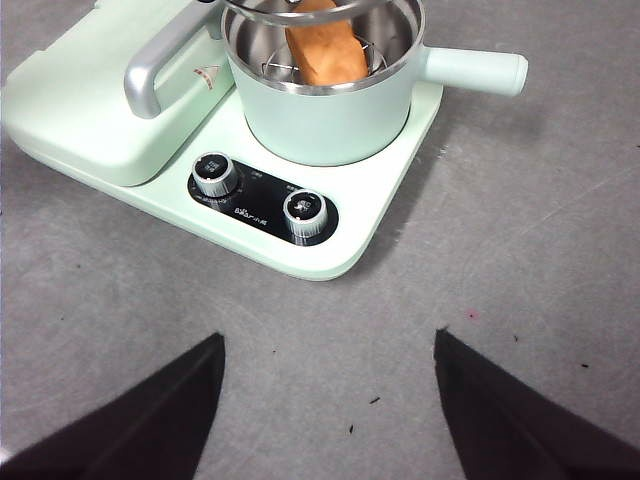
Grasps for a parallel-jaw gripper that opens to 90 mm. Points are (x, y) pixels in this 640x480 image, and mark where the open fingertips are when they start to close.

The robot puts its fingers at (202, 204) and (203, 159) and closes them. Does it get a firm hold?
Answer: Yes

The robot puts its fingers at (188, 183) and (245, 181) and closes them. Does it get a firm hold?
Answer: Yes

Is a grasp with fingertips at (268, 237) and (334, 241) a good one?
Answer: No

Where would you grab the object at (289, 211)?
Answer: [[272, 222], [340, 213]]

